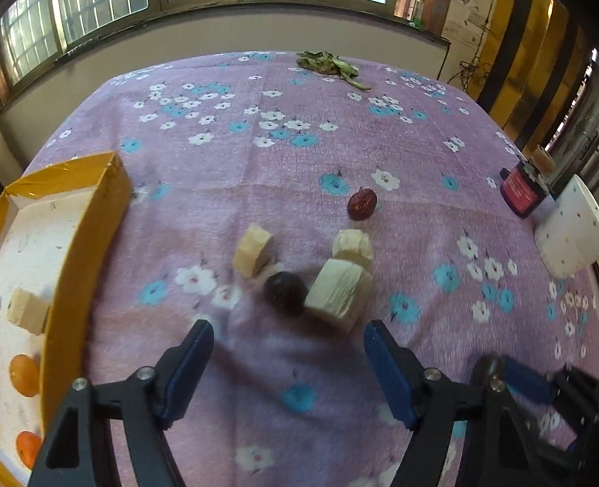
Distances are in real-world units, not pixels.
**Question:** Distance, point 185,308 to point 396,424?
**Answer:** Around 0.141 m

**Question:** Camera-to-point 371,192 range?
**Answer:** Around 0.179 m

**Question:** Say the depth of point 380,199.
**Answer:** Around 0.195 m

